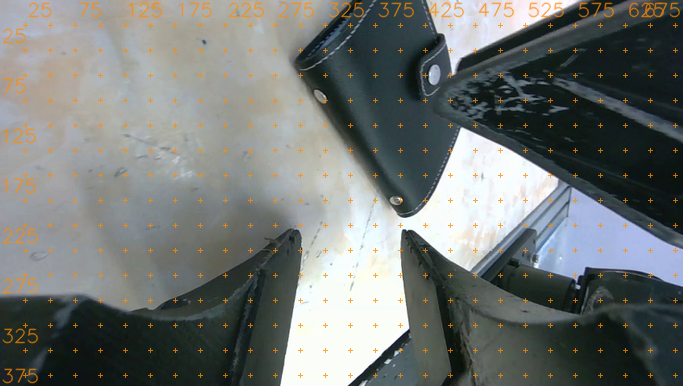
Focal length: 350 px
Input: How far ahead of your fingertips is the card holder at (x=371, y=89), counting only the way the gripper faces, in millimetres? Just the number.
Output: 48
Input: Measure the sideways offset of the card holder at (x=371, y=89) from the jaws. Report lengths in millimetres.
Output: right by 10
